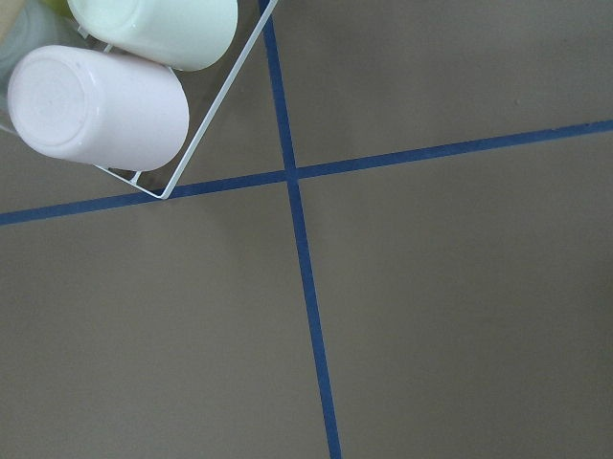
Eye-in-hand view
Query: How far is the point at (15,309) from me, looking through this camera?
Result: ~15.2 inches
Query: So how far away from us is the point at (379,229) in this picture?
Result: ~15.3 inches
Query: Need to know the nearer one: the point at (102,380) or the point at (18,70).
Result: the point at (18,70)
